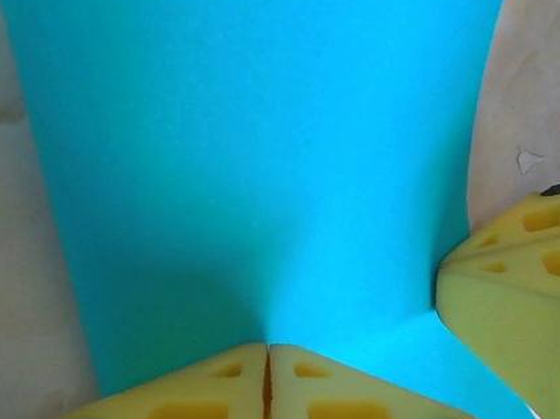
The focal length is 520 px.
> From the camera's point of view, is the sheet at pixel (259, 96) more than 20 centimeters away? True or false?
False.
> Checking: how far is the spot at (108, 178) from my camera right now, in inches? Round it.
3 inches.
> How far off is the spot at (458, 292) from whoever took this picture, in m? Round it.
0.12 meters.
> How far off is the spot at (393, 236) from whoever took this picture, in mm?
114 millimeters.
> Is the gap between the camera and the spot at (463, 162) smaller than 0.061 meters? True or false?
False.
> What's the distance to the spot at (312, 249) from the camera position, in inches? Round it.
4 inches.
